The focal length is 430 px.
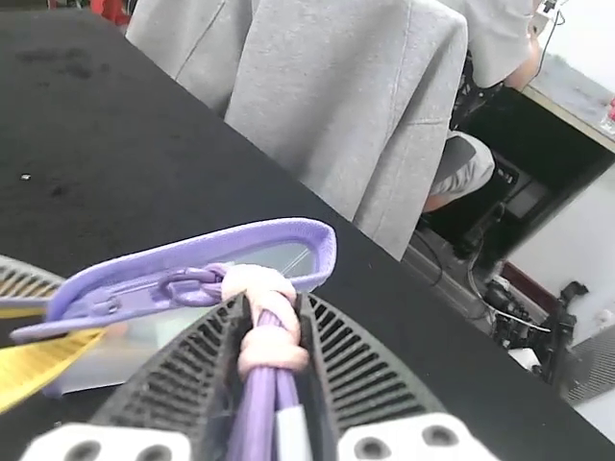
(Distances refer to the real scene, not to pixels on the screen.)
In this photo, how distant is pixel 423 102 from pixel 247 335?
49.8cm

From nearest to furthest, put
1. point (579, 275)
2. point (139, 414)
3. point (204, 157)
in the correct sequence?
point (139, 414) < point (204, 157) < point (579, 275)

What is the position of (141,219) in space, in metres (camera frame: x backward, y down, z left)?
(-0.405, -0.011, 0.161)

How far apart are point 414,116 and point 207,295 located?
17.85 inches

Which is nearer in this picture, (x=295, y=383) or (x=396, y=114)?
(x=295, y=383)

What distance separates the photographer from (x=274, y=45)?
0.578m

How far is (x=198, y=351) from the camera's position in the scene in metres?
0.100

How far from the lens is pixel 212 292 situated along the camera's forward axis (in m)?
0.177

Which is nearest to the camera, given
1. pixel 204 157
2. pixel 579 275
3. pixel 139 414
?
pixel 139 414

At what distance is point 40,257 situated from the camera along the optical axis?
35.1cm

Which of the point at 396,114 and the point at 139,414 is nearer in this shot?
the point at 139,414

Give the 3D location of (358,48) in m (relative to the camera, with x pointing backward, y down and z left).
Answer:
(-0.540, -0.227, -0.055)

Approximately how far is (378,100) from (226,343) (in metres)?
0.497

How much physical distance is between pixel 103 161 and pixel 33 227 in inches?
3.77

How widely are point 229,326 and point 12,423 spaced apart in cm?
25.9

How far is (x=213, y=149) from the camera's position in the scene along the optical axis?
0.496 metres

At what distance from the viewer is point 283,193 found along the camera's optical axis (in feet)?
1.626

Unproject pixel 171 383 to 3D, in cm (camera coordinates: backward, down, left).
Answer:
(-9.1, 3.2, 3.0)

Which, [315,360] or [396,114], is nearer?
[315,360]

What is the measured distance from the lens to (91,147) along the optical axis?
433mm

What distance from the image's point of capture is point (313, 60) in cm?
56.7

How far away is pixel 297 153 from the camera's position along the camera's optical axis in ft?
2.052

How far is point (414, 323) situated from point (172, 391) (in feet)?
1.271
